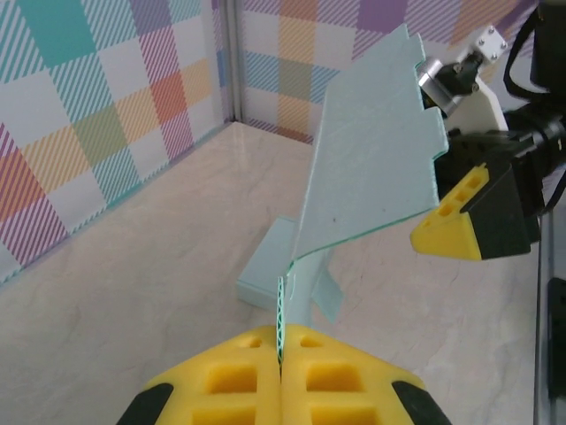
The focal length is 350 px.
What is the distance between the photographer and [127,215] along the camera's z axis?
643 mm

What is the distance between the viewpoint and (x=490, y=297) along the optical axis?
52.1 centimetres

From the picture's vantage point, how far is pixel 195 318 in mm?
491

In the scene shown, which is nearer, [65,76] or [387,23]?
[65,76]

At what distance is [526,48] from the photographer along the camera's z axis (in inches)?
22.31

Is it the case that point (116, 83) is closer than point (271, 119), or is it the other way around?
point (116, 83)

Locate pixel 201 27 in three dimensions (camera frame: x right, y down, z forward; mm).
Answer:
(-165, -399, 740)

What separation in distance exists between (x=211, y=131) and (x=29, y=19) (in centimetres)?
46.1

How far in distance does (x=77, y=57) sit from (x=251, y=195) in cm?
36.5

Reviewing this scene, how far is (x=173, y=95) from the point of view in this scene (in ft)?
2.415

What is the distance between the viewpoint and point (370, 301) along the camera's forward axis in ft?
1.689

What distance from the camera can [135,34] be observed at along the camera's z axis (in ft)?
1.991

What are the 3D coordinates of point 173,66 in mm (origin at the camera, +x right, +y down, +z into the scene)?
(-214, -302, 711)

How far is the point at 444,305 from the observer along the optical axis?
50.9cm

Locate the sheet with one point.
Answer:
[371,168]

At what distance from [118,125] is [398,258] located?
0.554 meters

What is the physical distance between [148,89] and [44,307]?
0.424m

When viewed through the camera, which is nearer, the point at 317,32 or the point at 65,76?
the point at 65,76
